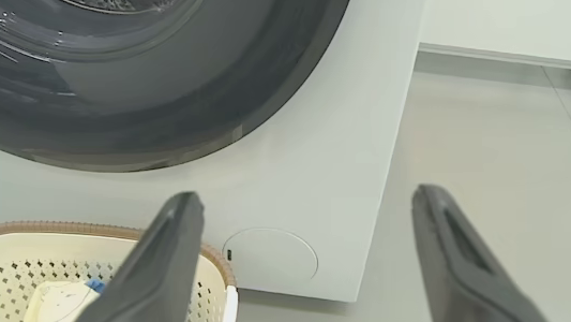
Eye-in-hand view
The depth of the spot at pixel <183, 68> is 43 centimeters.
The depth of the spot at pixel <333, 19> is 37 centimeters.
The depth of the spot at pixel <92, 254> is 57 centimeters.
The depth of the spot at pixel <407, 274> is 71 centimeters.
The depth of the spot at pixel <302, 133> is 49 centimeters.
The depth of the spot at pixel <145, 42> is 45 centimeters.
